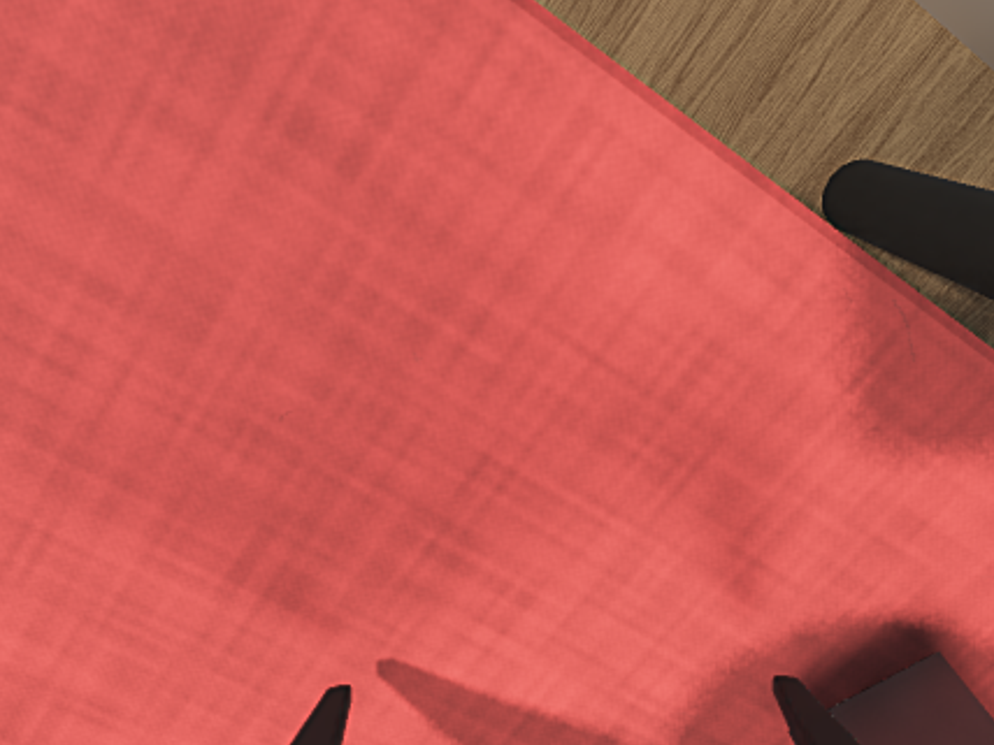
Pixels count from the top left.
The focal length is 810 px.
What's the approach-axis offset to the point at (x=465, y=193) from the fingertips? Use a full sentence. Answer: Projected onto the approach axis, the distance from the fingertips to the point at (x=465, y=193) comes to 0.009 m.
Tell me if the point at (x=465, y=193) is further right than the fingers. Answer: Nope.
